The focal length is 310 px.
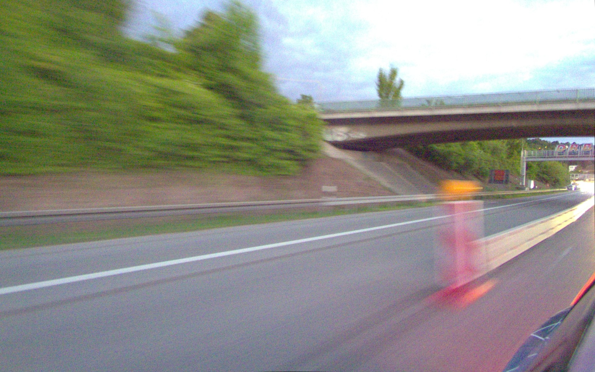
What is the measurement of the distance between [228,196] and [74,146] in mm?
6532

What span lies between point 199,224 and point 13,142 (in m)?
7.48

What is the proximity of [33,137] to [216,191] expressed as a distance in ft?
23.9

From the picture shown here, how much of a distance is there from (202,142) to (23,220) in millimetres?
8337

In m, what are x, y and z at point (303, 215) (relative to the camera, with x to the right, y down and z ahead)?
(0.45, 1.37, 13.40)

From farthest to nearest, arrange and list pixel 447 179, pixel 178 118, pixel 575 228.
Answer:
pixel 447 179 → pixel 178 118 → pixel 575 228

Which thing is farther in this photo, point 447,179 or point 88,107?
point 447,179

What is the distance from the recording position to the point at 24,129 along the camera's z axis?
10997 millimetres

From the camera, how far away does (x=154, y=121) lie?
1492cm

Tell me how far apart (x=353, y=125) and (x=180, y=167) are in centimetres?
1894

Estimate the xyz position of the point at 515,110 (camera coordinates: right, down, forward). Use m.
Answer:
(17.28, -5.42, 23.98)

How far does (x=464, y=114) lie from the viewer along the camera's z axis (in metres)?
25.7

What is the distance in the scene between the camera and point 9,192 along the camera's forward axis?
33.7ft

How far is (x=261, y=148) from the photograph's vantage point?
692 inches

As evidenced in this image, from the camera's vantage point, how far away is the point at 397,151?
39.9 m

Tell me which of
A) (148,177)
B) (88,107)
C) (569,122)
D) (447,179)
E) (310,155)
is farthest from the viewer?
(447,179)

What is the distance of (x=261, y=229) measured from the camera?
9892 millimetres

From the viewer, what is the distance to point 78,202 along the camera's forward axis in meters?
11.2

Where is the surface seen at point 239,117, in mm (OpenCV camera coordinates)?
(-3109, -3556, 17555)

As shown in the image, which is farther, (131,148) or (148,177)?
(148,177)

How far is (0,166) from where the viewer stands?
1057 cm

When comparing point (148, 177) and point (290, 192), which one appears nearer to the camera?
point (148, 177)

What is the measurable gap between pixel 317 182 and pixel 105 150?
12.6 meters
